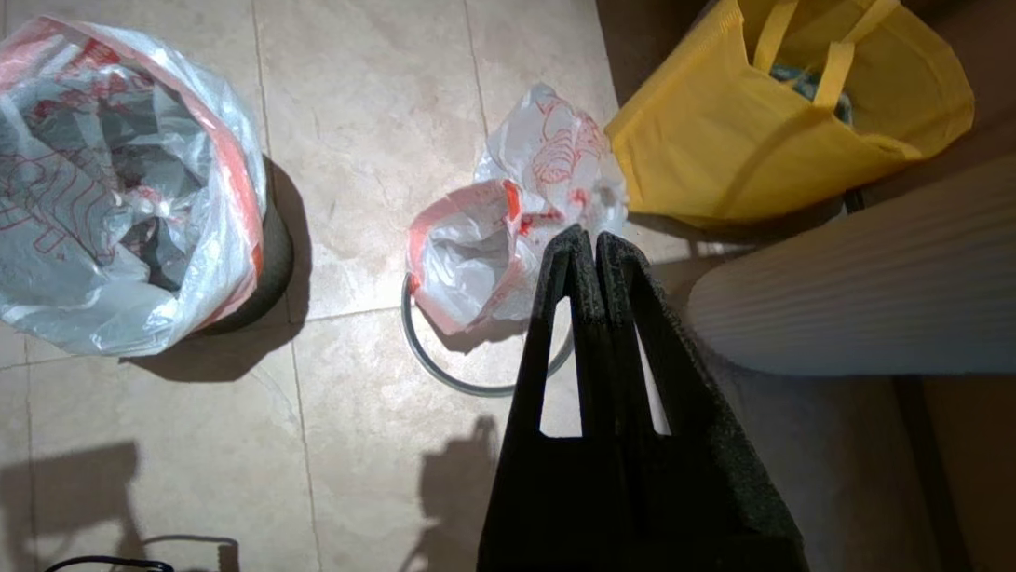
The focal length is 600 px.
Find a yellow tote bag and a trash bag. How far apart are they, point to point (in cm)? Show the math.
Yellow tote bag: at (736, 152), depth ≈ 66.4 cm
Trash bag: at (111, 170), depth ≈ 64.1 cm
Difference in the image plane ≈ 68.3 cm
Depth difference = 66.4 - 64.1 = 2.3 cm
Total distance = √(difference in the image plane² + depth difference²) = √(68.3² + 2.3²) = 68.3 cm
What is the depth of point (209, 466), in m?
0.749
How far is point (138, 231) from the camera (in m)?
0.684
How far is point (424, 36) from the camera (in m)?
0.890
